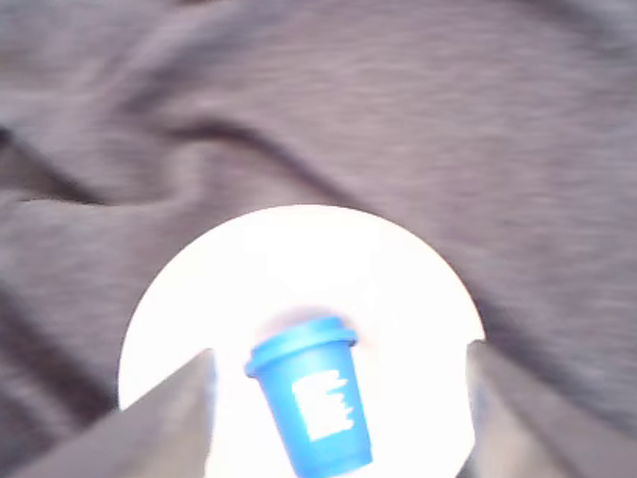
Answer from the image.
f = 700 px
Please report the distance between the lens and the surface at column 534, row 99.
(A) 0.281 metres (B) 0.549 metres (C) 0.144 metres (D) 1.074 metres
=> (A)
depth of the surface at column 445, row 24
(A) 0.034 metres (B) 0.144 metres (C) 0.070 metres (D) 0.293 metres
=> (D)
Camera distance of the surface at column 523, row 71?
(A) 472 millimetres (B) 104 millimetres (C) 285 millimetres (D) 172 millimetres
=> (C)
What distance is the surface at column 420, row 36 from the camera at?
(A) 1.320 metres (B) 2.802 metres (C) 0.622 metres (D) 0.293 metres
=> (D)
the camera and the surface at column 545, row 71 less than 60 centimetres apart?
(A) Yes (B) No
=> (A)
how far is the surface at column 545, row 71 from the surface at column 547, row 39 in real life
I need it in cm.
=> 1.4 centimetres
